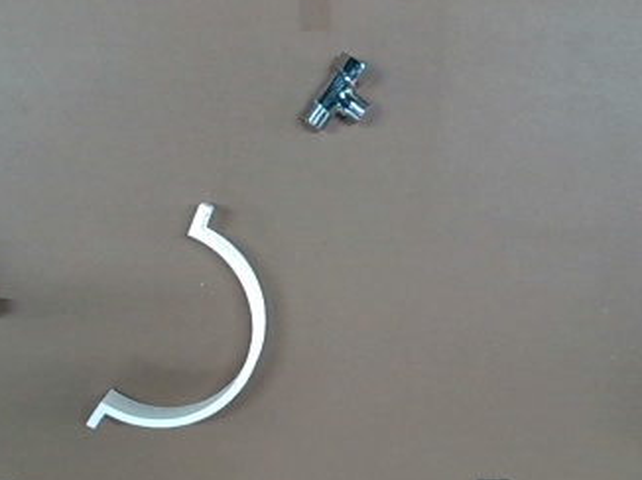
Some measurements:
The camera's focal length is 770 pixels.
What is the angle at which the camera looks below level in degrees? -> 83
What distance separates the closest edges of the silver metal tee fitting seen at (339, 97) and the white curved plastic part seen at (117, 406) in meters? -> 0.092
